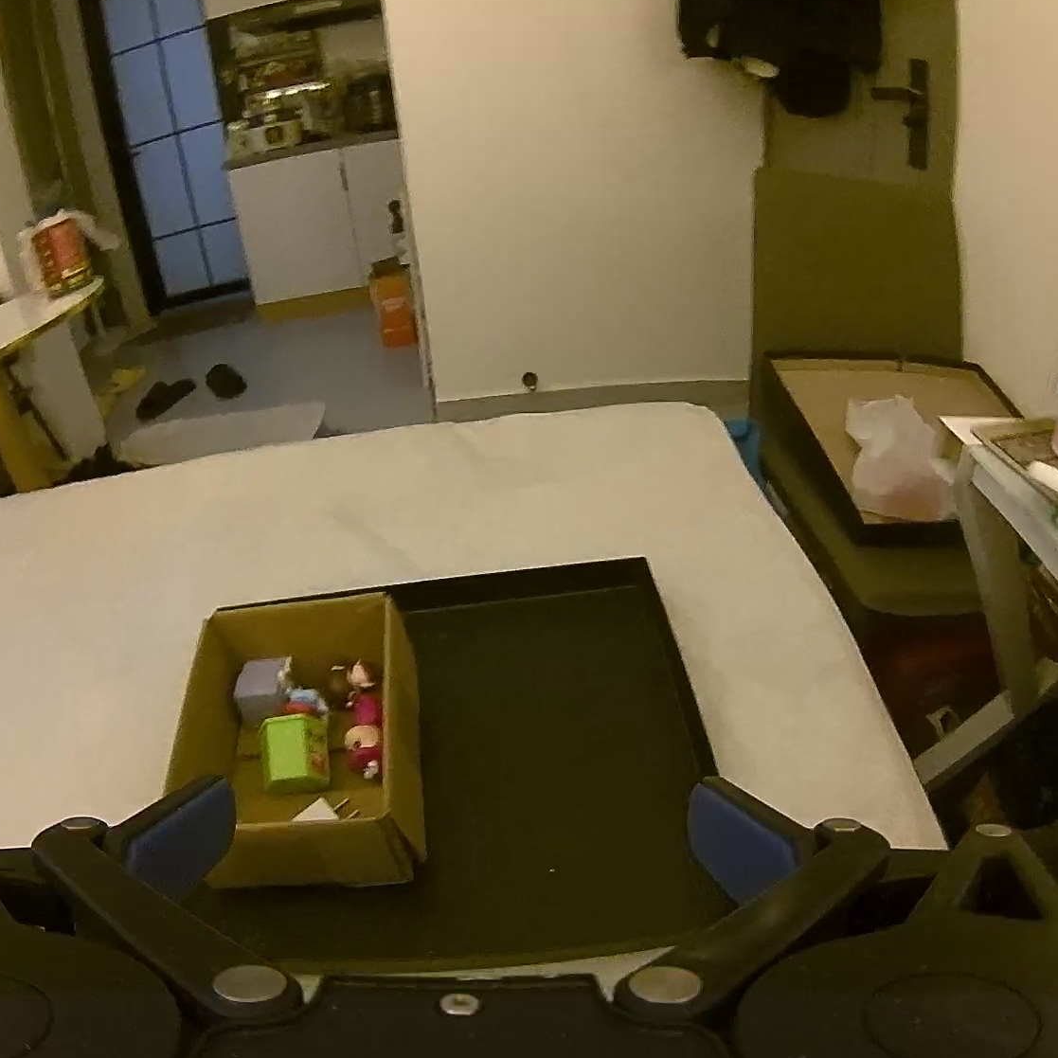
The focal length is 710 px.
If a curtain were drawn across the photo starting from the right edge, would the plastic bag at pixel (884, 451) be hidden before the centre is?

yes

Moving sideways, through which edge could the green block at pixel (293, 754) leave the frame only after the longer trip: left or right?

right

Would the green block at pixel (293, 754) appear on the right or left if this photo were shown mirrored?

right

